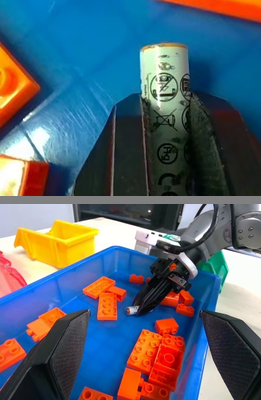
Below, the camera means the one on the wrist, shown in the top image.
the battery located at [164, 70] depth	94 mm
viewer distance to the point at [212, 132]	74 mm
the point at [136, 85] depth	111 mm
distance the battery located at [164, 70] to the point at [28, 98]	46 mm
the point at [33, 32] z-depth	119 mm
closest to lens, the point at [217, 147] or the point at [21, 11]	the point at [217, 147]
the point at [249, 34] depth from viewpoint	108 mm
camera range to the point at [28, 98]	111 mm
